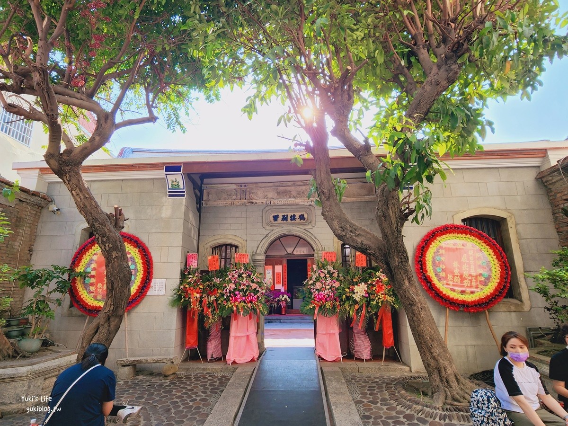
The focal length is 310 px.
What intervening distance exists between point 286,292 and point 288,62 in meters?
11.6

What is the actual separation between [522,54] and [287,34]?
2.94m

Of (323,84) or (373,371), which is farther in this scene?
(373,371)

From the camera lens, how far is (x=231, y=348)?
19.4ft

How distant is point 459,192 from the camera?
591 centimetres

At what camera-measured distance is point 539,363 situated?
4395 mm

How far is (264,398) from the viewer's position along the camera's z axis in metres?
4.38

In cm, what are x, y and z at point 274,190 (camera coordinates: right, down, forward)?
(-21, -51, 718)

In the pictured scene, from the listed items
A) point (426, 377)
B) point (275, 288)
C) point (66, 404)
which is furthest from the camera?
point (275, 288)

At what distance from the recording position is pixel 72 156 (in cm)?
372

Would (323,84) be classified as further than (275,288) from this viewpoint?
No

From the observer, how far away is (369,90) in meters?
4.80

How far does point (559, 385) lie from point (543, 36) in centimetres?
324

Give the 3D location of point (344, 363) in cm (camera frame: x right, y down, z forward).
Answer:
(114, 281, 582)

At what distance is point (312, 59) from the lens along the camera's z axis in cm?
424

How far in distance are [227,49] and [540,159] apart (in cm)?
593

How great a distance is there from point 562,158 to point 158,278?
25.0 feet

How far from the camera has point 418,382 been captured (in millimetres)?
4547

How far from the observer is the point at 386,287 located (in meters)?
5.70

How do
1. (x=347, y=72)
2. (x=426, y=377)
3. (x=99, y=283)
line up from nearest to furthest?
(x=347, y=72) → (x=426, y=377) → (x=99, y=283)

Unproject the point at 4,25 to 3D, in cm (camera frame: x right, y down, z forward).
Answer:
(-375, -252, 418)

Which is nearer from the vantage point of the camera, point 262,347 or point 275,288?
point 262,347

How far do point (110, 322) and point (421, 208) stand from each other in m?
3.73
